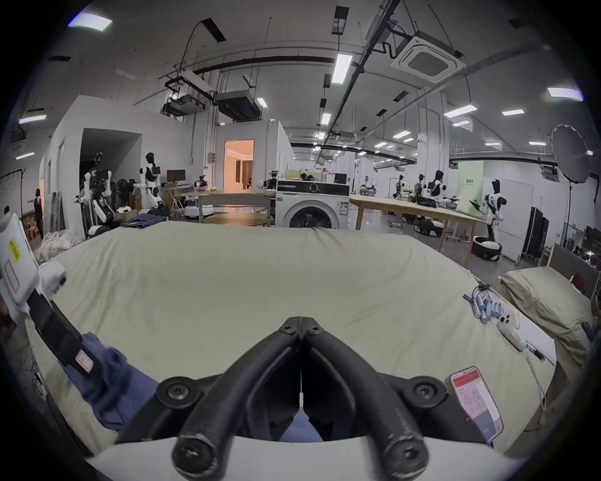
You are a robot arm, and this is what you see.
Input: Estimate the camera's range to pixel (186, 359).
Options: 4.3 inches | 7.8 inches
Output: 7.8 inches
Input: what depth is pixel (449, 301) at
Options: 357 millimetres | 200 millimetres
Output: 357 millimetres
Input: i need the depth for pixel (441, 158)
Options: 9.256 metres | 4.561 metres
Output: 4.561 metres
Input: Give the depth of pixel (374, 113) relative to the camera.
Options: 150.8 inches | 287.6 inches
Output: 287.6 inches
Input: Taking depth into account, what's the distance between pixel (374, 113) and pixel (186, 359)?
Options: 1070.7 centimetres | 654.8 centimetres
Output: 1070.7 centimetres
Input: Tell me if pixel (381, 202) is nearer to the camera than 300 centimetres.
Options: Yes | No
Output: Yes
